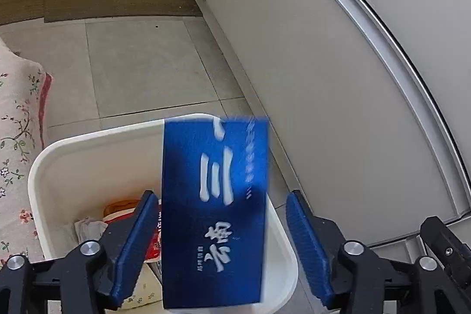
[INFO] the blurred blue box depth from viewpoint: 9.7 cm
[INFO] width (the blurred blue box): 4.0 cm
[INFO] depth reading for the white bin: 20.1 cm
